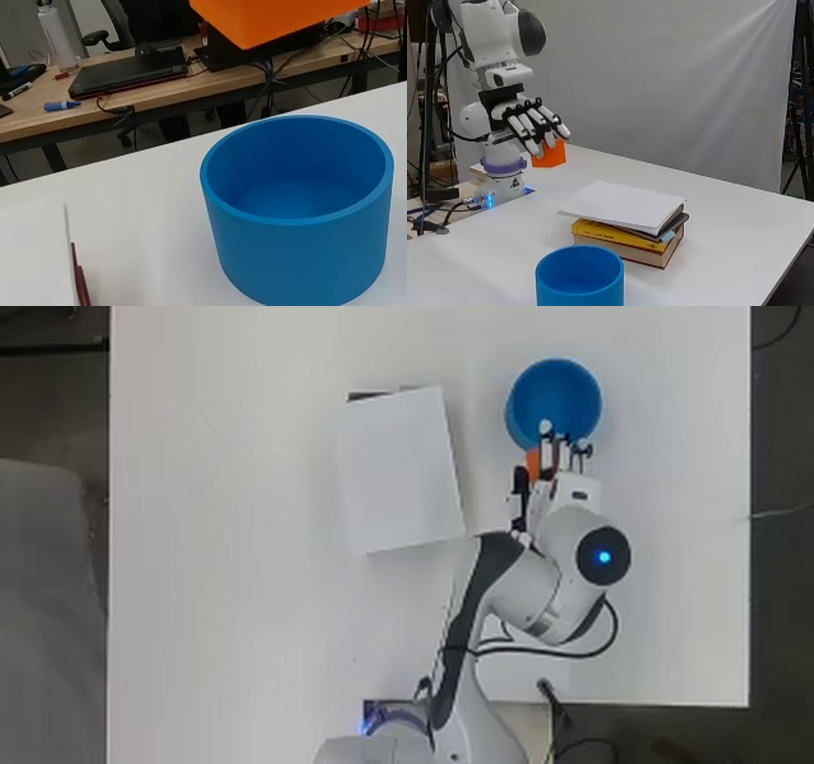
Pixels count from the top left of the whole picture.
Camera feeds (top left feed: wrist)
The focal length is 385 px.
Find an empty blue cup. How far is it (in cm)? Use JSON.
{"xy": [298, 204], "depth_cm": 43.2}
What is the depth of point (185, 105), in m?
1.079
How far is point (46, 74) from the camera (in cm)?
141.8
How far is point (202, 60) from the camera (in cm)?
120.4
